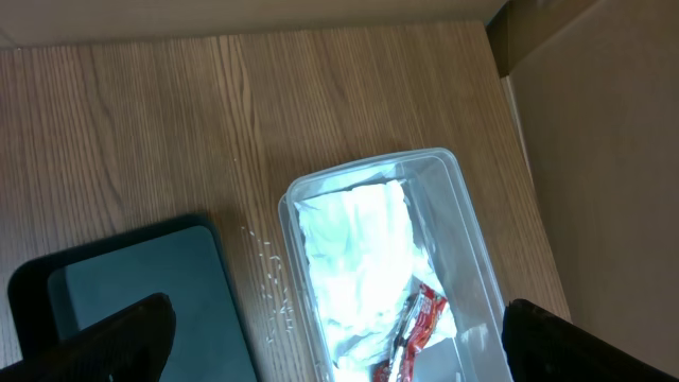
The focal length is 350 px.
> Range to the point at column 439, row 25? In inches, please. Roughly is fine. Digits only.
21
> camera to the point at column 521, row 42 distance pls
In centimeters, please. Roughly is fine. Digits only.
53
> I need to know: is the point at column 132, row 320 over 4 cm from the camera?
Yes
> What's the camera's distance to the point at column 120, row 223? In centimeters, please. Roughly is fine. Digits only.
37
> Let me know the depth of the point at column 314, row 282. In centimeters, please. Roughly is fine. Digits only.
39
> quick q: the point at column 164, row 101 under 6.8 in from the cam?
No
